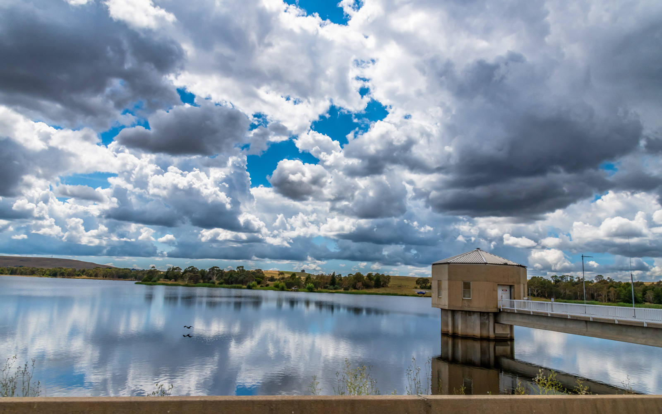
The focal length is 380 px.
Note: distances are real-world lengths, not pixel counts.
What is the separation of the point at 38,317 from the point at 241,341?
2822 centimetres

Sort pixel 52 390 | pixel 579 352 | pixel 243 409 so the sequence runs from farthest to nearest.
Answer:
pixel 579 352, pixel 52 390, pixel 243 409

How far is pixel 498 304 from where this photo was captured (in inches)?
1432

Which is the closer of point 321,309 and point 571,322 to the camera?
point 571,322

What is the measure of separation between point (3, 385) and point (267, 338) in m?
24.1

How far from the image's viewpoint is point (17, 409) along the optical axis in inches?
172

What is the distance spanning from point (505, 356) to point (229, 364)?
22.6 meters

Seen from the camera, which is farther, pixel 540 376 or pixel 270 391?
pixel 270 391

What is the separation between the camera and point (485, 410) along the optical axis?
5.21 m

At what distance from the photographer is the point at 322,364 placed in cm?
2609

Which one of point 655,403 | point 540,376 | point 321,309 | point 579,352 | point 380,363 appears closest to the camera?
point 655,403

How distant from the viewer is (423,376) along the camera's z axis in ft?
77.7

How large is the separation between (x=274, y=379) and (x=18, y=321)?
35135 millimetres

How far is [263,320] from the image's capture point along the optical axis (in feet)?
167

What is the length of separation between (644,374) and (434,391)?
17.3 metres

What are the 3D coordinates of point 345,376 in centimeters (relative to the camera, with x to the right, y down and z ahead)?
(88, 1023, 2266)

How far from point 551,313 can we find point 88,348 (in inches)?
1423

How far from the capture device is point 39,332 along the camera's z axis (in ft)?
113

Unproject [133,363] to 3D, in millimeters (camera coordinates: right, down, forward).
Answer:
(-12916, 10232, 24641)

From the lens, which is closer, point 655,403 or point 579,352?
point 655,403

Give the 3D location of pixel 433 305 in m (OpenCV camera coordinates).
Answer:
(11.06, 10.62, 40.47)

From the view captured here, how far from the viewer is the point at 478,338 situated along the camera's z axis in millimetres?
36219

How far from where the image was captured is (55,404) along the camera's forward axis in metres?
4.45
